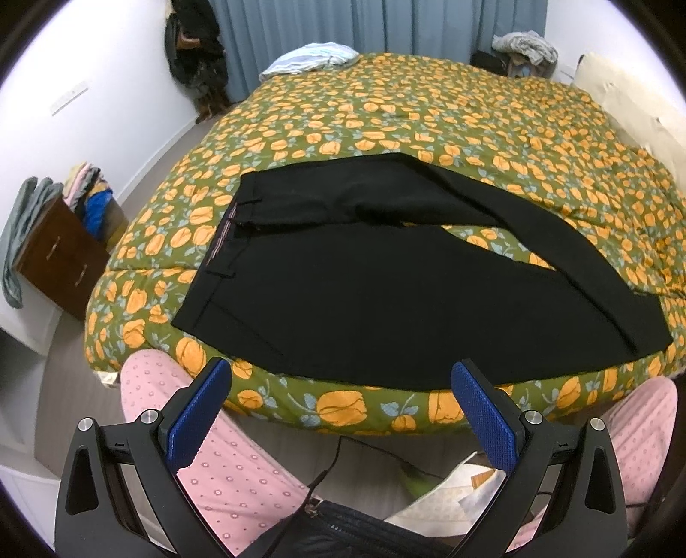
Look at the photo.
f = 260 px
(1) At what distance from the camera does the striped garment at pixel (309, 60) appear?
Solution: The depth is 101.0 cm.
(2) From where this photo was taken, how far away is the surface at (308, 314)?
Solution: Maybe 31.8 cm.
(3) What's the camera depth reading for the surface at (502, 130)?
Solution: The camera is 63.6 cm from the surface at (502, 130).
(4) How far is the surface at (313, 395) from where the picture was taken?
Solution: It's about 27.9 cm away.
